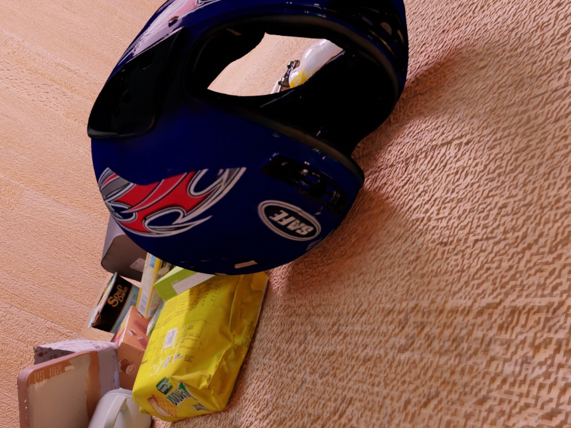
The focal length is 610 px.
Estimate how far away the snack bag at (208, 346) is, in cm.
72.0
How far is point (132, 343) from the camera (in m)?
0.974
